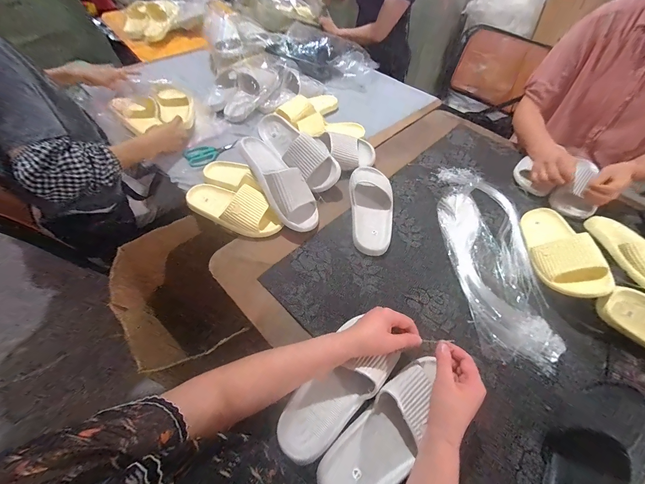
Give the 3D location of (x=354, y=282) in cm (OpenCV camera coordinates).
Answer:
(6.8, 8.5, 57.7)

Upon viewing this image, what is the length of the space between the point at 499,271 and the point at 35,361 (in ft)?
5.198

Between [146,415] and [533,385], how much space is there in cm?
58.9

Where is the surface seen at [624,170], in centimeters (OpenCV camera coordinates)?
(72.9, -17.2, 66.1)

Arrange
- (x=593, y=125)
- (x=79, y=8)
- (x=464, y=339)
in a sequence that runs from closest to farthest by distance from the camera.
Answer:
(x=464, y=339), (x=593, y=125), (x=79, y=8)

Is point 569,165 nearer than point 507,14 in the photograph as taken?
Yes

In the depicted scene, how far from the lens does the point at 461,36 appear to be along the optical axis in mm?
2064

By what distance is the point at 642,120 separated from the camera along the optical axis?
74.1cm

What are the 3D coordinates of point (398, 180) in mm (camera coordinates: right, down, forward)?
(214, -174, 771)

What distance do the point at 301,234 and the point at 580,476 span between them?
58.1 cm

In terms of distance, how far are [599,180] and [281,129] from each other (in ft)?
2.647

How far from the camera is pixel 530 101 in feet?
2.812

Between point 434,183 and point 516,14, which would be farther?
point 516,14

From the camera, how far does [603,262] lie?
51.5 centimetres

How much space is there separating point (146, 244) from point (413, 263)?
25.08 inches

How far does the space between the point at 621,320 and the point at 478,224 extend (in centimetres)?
30.1

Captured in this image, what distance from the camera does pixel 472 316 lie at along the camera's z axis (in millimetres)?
539

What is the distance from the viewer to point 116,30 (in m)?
1.150

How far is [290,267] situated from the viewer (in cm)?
58.8

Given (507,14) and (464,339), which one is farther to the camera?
(507,14)

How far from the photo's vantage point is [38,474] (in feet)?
0.582

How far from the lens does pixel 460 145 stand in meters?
0.870

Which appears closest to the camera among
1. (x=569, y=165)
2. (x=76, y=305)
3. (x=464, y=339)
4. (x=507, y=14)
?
(x=464, y=339)
